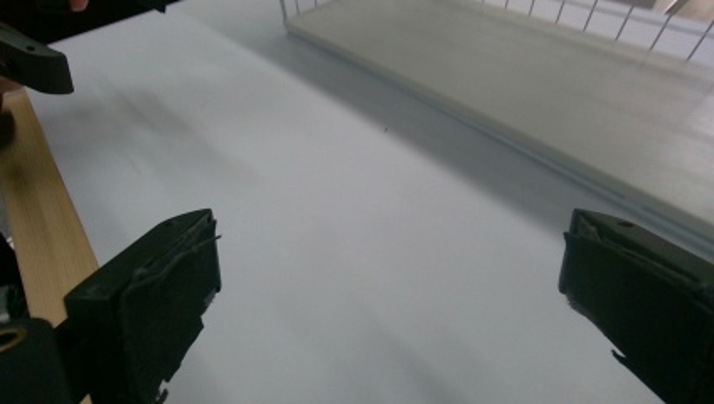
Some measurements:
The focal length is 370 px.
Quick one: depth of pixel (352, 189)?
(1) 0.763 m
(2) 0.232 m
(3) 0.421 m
2
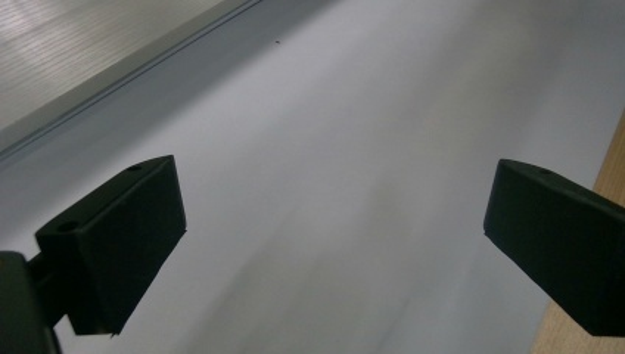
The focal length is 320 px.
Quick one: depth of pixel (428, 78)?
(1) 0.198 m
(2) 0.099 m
1
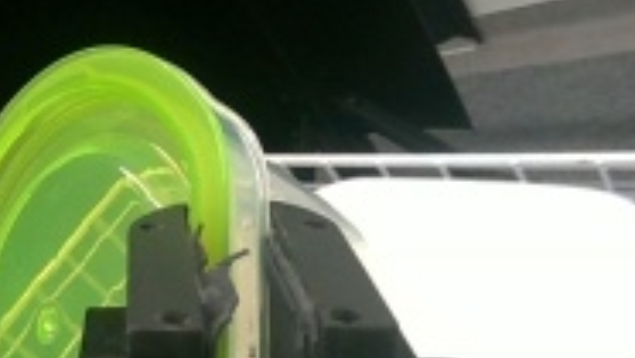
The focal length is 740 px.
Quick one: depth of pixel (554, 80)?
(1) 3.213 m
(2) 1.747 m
2
